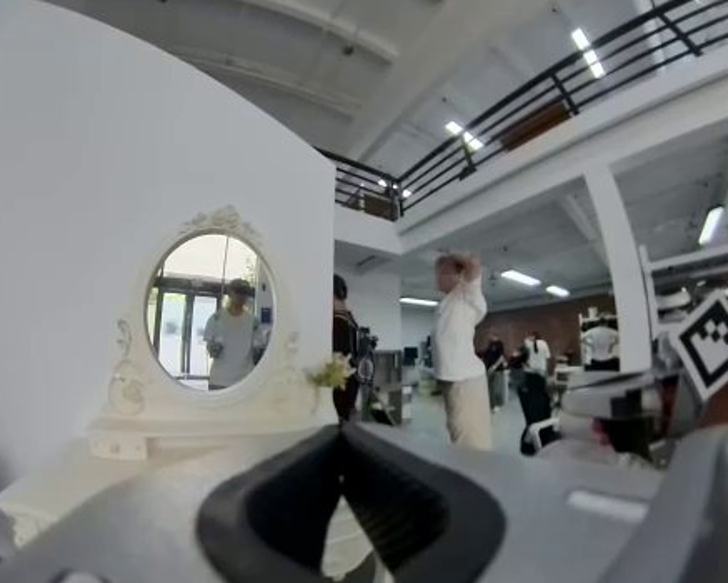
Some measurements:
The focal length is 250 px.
Estimate the distance from the camera to the surface at (205,154). I need it in feet. Number only.
2.9

How far is the surface at (395,279) from me, looking through this camera, in feet? Number only.
16.4

Distance from camera to the surface at (417,317): does it exceed 10 ft? (yes/no)
Yes

distance camera the surface at (383,332)
I need it in feet. Number only.
15.3

Checking: how far is the surface at (523,127) from my camera right now, in feet? Number only.
7.8

